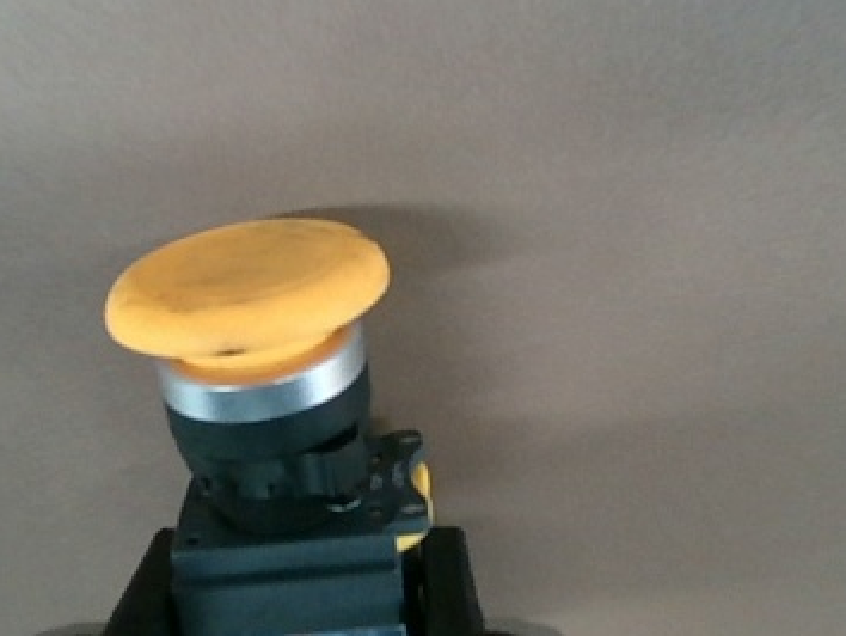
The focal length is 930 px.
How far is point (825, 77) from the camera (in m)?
0.14
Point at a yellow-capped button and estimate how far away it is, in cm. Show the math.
Location: (235, 302)
Edge pixels: (114, 335), (387, 264)
Size in the image = √((387 − 114)² + (335 − 264)²) = 282 px
True size ≈ 3.7 cm
Distance from the camera = focal length × true size ÷ size in the image = 930 × 3.7 ÷ 282 = 12.2 cm
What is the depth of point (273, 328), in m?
0.12
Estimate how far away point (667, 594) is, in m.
0.17
